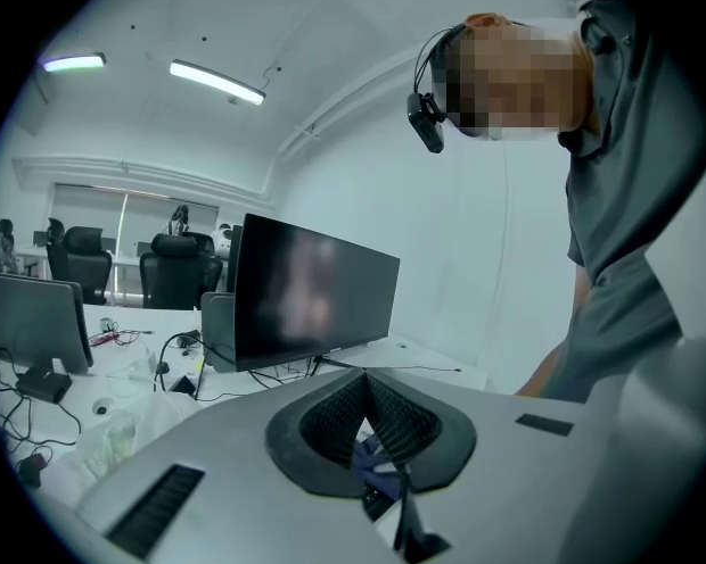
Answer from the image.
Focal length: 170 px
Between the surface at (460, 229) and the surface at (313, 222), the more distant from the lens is the surface at (313, 222).
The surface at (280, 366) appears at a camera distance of 54.3 centimeters.
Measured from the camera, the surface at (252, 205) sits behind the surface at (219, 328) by 225.5 centimeters.
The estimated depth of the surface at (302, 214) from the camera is 222.8 centimeters.
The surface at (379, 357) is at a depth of 76.4 centimeters.
